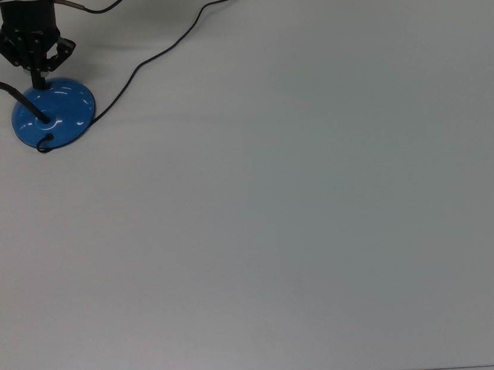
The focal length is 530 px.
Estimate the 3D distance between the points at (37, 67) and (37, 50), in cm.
3.7
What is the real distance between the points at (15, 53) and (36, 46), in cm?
6.7
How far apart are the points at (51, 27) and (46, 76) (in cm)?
10.7
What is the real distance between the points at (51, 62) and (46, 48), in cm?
2.6
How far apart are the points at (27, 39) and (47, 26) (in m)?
0.049
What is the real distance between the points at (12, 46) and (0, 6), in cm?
9.4
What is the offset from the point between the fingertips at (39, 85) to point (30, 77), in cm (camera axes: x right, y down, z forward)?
-0.5, -1.1, -2.1
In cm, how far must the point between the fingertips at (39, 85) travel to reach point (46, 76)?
2.8
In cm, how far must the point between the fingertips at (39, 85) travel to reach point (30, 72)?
3.1
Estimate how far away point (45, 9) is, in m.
0.796
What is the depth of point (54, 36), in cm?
83.8
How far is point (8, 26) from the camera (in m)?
0.797
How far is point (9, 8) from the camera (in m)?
0.774
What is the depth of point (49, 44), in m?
0.845
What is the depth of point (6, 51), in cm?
84.8
